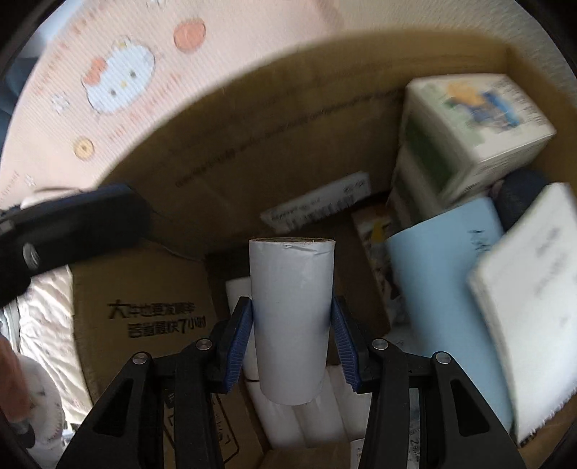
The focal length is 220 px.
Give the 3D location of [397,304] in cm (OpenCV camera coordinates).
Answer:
(10.2, 5.9, 18.4)

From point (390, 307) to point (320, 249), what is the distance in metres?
0.13

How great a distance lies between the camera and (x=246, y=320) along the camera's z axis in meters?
0.10

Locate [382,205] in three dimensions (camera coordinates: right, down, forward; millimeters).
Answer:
(94, -35, 206)

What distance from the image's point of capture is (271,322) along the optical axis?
0.335ft

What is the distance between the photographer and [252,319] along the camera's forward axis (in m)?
0.11

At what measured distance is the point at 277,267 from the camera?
0.327 ft

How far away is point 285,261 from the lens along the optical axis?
0.10 metres

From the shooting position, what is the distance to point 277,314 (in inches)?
3.98

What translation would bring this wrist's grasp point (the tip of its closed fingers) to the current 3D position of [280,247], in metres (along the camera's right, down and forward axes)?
(-0.004, -0.034, -0.031)

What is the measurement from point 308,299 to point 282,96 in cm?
9.4

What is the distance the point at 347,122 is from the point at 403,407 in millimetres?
131

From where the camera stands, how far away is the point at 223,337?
83mm

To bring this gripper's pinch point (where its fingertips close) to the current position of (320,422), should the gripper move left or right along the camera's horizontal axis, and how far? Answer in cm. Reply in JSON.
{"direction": "right", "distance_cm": 2.8}

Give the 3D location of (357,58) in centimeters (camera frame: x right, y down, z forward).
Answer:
(3.1, -8.2, 7.2)

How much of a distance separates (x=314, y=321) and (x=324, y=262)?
1.14 inches

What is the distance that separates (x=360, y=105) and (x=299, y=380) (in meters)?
0.15

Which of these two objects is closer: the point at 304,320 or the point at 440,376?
the point at 440,376

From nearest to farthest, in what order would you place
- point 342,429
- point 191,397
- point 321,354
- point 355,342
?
1. point 191,397
2. point 355,342
3. point 321,354
4. point 342,429

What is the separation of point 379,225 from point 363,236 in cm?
1.9

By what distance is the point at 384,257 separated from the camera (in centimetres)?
19.9

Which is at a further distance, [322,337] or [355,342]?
[322,337]

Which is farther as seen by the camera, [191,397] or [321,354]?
[321,354]

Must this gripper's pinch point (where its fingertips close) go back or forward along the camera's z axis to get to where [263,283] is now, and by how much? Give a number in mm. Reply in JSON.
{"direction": "back", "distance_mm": 25}

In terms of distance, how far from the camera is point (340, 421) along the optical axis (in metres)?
0.14

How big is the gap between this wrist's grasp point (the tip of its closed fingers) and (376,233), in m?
0.12

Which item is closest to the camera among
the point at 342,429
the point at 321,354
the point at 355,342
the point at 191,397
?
the point at 191,397
